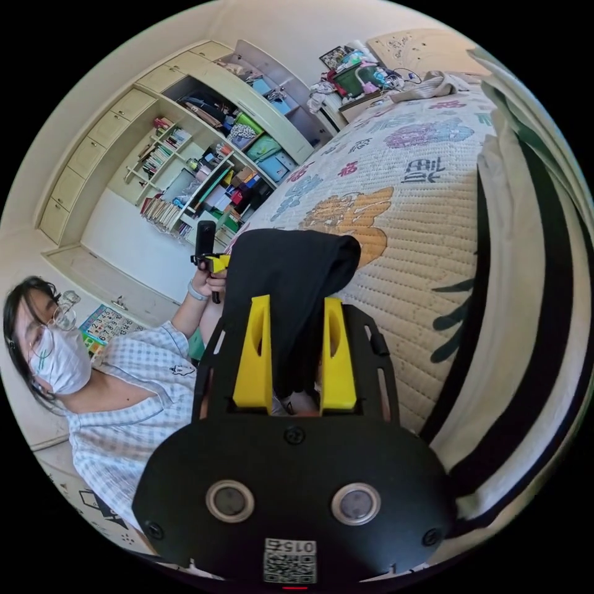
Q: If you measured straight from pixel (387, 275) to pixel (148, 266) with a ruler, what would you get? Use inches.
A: 128.0 in
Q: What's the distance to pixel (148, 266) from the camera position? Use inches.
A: 87.3 in
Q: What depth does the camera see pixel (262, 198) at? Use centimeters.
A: 221.2 cm
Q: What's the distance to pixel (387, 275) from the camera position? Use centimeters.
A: 17.5 cm
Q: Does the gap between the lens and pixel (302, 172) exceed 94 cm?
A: no
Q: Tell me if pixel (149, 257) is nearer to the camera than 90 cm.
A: no
